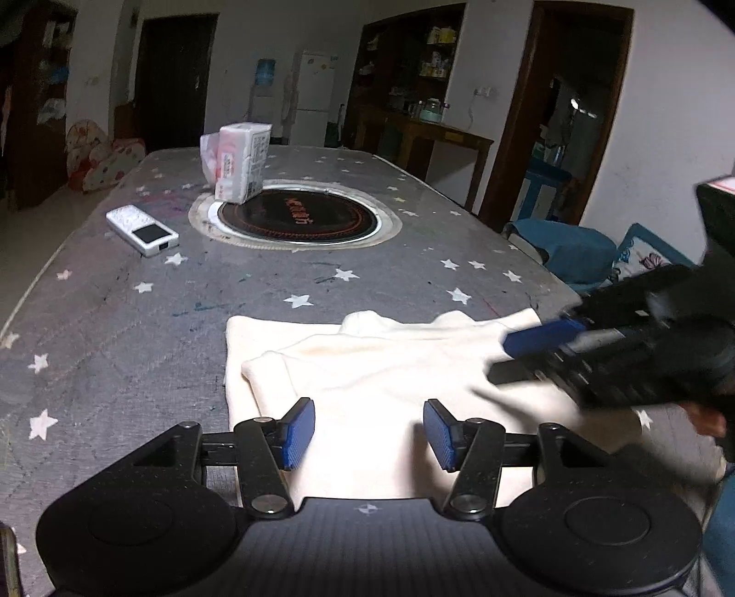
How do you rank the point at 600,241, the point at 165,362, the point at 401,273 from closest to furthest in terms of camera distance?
the point at 165,362
the point at 401,273
the point at 600,241

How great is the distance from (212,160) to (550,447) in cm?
53.3

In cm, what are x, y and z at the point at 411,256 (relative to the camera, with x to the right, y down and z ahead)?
(5.1, -8.1, 40.7)

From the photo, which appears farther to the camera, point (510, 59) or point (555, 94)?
point (555, 94)

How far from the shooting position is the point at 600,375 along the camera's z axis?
0.13m

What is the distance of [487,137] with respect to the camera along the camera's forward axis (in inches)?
88.02

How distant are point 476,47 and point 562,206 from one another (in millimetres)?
1824

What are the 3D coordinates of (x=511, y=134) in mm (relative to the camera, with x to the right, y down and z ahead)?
(1025, -1357, 2036)

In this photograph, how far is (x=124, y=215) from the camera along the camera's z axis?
34.9 cm

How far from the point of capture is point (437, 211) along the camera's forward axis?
0.59m

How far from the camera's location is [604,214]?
1.53 m

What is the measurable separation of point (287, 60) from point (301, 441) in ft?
16.23

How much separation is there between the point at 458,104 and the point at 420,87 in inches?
30.51

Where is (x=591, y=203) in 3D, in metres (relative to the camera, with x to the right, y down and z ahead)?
(1.301, -0.699, 1.602)

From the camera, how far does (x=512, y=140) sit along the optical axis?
206.7 cm

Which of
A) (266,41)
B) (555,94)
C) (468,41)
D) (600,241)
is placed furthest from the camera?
(266,41)

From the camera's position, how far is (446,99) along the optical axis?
8.241 feet

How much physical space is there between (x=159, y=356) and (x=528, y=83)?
2.65 metres

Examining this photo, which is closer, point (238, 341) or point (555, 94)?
point (238, 341)

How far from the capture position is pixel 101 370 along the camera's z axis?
0.18 metres

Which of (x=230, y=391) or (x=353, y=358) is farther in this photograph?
(x=353, y=358)

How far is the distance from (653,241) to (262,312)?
176.1 cm

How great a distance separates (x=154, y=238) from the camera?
0.32 m
